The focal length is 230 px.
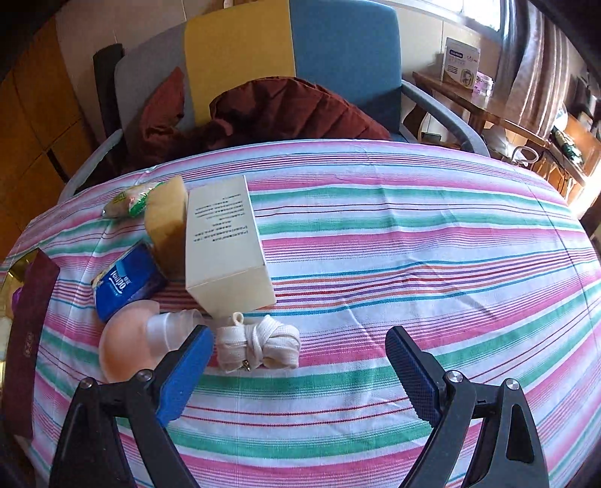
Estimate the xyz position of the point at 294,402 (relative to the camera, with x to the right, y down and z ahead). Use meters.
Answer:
(-0.002, 0.089, 0.127)

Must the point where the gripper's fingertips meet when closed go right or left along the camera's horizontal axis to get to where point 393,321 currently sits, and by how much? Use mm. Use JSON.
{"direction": "right", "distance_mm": 67}

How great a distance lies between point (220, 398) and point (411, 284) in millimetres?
165

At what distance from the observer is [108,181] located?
316 millimetres

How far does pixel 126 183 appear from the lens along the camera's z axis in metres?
0.29

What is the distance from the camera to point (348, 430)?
0.11 m

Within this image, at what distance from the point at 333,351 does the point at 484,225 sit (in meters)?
0.22

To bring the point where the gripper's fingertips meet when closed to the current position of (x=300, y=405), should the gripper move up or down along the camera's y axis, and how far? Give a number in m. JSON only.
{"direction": "down", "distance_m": 0.054}

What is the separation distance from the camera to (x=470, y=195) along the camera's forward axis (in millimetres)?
226

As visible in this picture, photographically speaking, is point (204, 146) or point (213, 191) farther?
point (204, 146)

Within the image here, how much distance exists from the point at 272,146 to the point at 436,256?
254 millimetres

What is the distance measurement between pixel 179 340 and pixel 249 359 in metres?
0.05

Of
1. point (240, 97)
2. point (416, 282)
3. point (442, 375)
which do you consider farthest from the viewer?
point (240, 97)

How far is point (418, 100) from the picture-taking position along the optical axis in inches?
20.46

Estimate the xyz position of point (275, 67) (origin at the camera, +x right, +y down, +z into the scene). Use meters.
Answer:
(-0.074, -0.636, 0.549)

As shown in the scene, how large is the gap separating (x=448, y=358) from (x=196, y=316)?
185 millimetres

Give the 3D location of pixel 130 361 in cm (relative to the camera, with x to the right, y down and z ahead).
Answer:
(-10.8, 6.4, 10.9)

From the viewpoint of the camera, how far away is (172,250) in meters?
0.17

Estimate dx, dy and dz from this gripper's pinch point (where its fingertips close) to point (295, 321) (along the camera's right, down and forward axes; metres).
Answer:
(-0.003, 0.005, 0.031)

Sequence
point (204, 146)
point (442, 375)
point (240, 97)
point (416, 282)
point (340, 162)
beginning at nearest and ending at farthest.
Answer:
point (442, 375)
point (416, 282)
point (340, 162)
point (240, 97)
point (204, 146)

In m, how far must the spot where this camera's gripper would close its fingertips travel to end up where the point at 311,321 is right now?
0.03

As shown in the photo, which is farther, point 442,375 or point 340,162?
point 340,162

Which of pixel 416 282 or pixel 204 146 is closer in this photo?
pixel 416 282

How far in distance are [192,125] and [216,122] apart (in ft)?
1.34

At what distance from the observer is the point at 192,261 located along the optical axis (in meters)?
0.13

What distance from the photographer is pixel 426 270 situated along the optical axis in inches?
6.83

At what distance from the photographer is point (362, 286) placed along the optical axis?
17.1 centimetres
